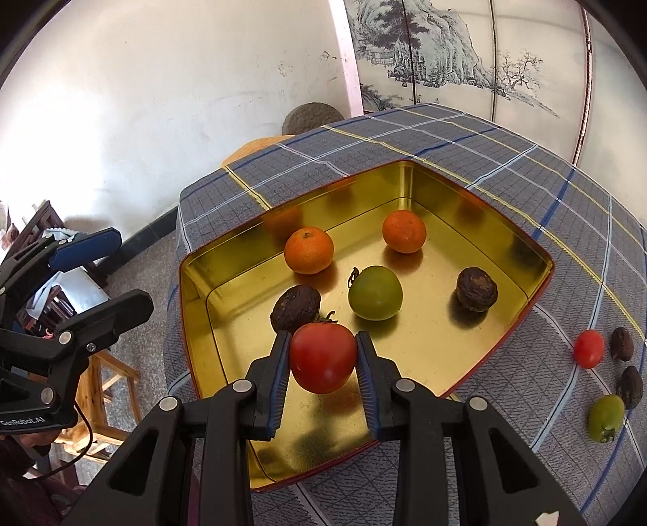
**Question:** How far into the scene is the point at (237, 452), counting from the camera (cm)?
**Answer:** 5.0

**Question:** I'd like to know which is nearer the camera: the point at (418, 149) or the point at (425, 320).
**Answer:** point at (425, 320)

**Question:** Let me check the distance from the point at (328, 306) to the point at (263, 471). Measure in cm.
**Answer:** 12.9

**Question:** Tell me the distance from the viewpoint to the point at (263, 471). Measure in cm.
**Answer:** 11.6

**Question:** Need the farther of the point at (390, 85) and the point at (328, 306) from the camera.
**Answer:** point at (390, 85)

